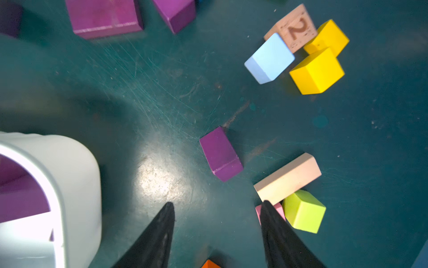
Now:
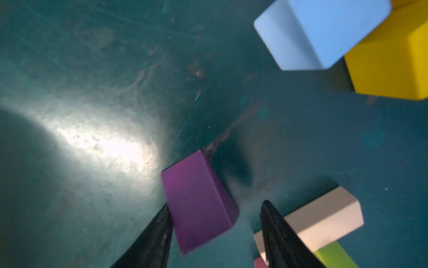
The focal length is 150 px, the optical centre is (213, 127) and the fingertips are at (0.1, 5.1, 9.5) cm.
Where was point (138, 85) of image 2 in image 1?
[191, 93]
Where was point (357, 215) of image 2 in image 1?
[315, 167]
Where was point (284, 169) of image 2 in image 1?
[268, 139]
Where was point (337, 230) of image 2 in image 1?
[305, 178]
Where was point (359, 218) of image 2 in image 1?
[317, 169]
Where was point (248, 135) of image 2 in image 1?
[245, 118]
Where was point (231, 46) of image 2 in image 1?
[234, 74]
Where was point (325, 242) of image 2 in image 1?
[298, 186]
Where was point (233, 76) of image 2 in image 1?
[235, 87]
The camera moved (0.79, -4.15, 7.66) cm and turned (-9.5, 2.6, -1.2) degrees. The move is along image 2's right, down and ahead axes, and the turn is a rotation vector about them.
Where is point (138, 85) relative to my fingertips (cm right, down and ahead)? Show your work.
Match in image 1: (191, 93)
Lens distortion: small
With the camera's turn undone = (191, 93) rotated by (9.5, -2.6, 1.2) degrees = (184, 65)
Disparity in x = 184 - 138 = 46 px
Pixels from centre = 184 - 213 = -29 px
Depth = (focal length * move right - pixels from centre * move ahead) / disparity = (150 * 0.79 - (-29) * 7.66) / 46 = (118.5 - (-222.14)) / 46 = 340.64 / 46 = 7.4 cm
Right of the camera ≈ -3.7 cm
Down from the camera ≈ -1.9 cm
From the fingertips = (right, down, depth) - fingertips = (-3.7, -1.9, 7.4) - (0.1, 5.1, 9.5) = (-3.8, -7.0, -2.1) cm
Between the fingers? no
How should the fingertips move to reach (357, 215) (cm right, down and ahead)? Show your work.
Match in image 1: (315, 167)
Lens distortion: small
With the camera's turn undone = (315, 167) rotated by (9.5, -2.6, 1.2) degrees = (302, 142)
Disparity in y = 142 - 215 = -73 px
Pixels from centre = 142 - 127 = 15 px
Depth = (focal length * move down - pixels from centre * move ahead) / disparity = (150 * (-4.15) - 15 * 7.66) / (-73) = (-622.5 - 114.9) / (-73) = -737.4 / (-73) = 10.1 cm
Right of the camera ≈ 9.7 cm
Down from the camera ≈ 5.5 cm
From the fingertips = (right, down, depth) - fingertips = (9.7, 5.5, 10.1) - (0.1, 5.1, 9.5) = (9.6, 0.4, 0.6) cm
Between the fingers? no
